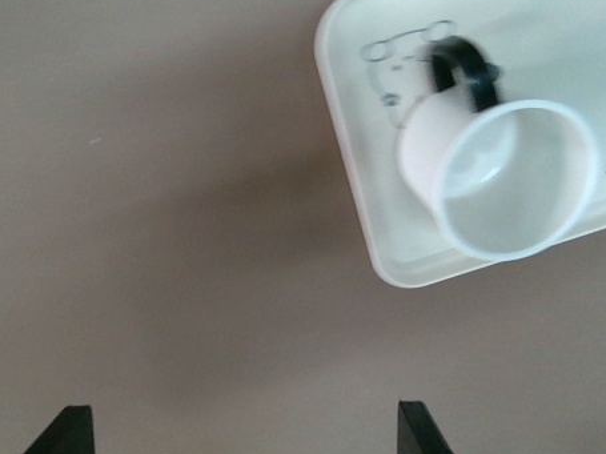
- What translation of the gripper, in its own frame, lands the fingertips on the tray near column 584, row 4?
a) right by 21 cm, down by 19 cm, forward by 19 cm b) left by 21 cm, down by 19 cm, forward by 19 cm c) left by 21 cm, up by 19 cm, forward by 19 cm d) right by 21 cm, up by 19 cm, forward by 19 cm
- d
- If the end effector wanted to touch the white cup, how should it shift along each of its own axes?
a) right by 17 cm, down by 8 cm, forward by 21 cm b) left by 17 cm, down by 8 cm, forward by 21 cm c) right by 17 cm, up by 8 cm, forward by 21 cm d) left by 17 cm, up by 8 cm, forward by 21 cm
- c
